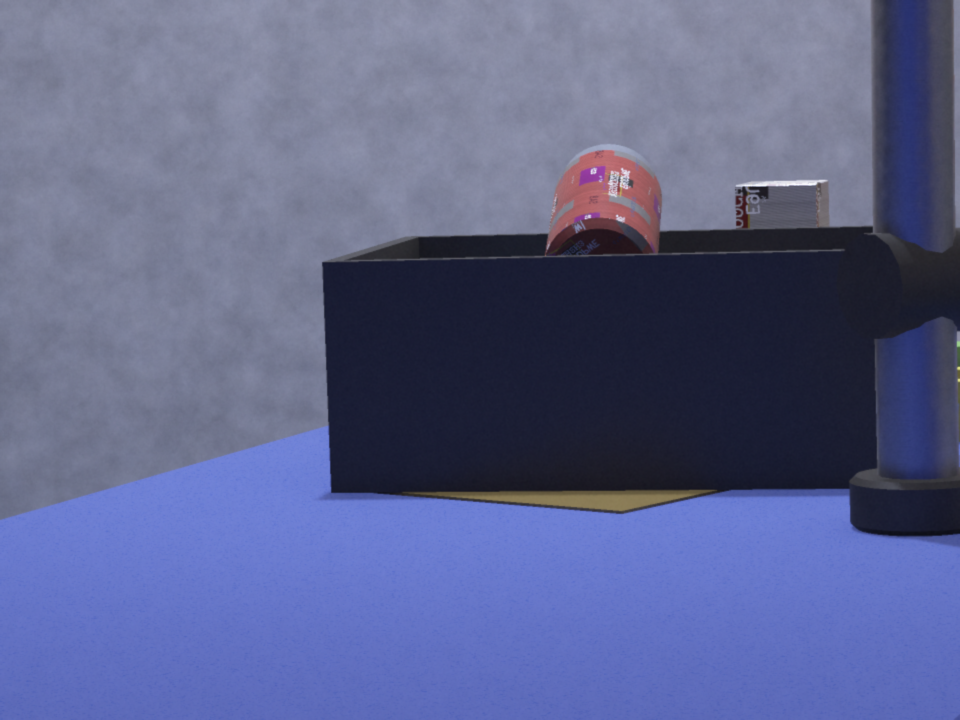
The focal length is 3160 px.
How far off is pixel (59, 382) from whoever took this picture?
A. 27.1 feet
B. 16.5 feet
B.
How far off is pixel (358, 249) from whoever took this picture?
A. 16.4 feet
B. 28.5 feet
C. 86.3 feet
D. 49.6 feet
A.
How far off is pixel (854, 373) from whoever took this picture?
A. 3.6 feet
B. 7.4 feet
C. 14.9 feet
B.
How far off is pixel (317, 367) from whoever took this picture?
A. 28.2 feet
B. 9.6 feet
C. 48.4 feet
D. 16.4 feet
D.
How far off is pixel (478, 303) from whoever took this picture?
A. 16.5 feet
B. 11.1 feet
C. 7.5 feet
C.
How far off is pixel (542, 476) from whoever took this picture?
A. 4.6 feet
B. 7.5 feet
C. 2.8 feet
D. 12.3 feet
B.
